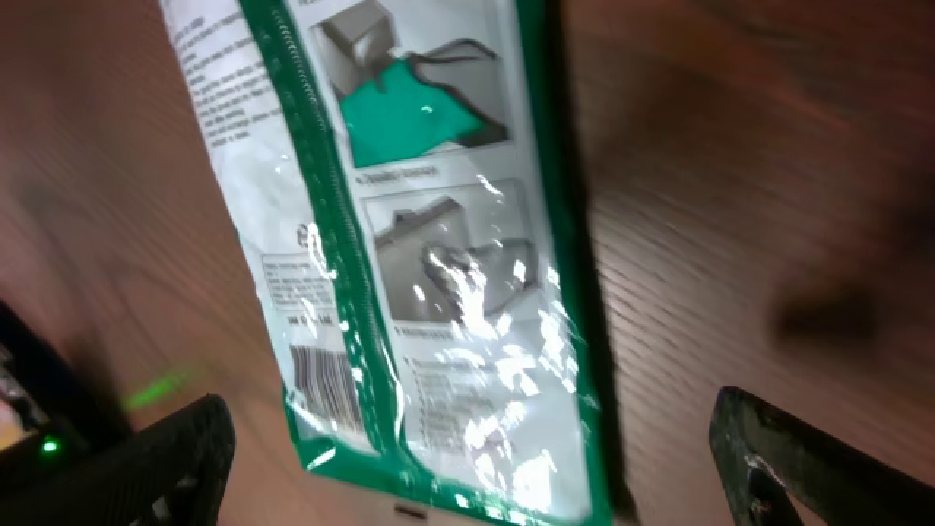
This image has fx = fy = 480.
Question: which way to slide the package so it lines up with the gripper, left or right in the photo?
Answer: Right

Question: To land on the barcode, should the package move up or down on screen?
Answer: Down

Question: Toward which side of the photo does the barcode have to be moved to sit in line with the gripper?
Answer: Right

